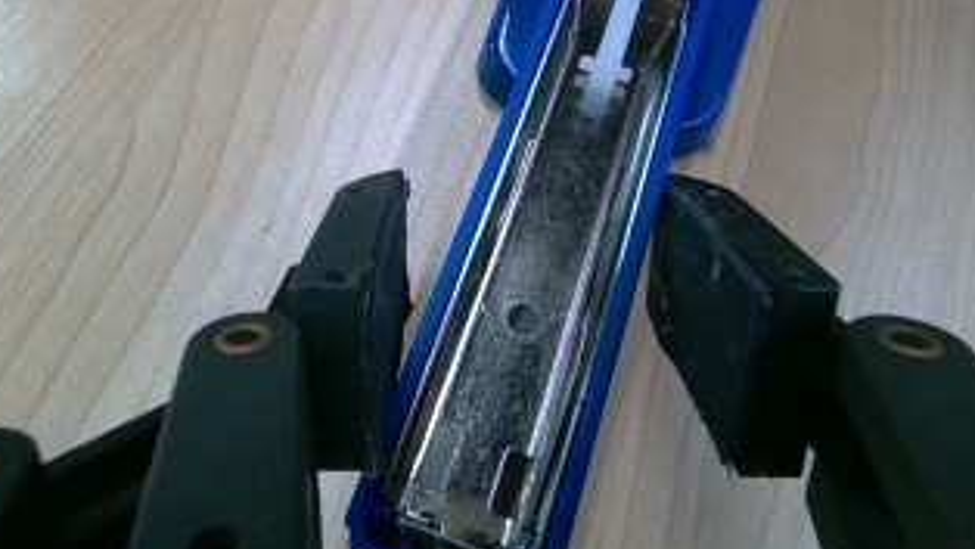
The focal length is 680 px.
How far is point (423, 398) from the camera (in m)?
0.080
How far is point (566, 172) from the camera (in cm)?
9.0
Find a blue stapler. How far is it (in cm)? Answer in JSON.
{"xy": [616, 38], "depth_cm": 10.1}
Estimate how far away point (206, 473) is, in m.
0.053
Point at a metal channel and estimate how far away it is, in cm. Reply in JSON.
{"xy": [498, 407], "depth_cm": 7.8}
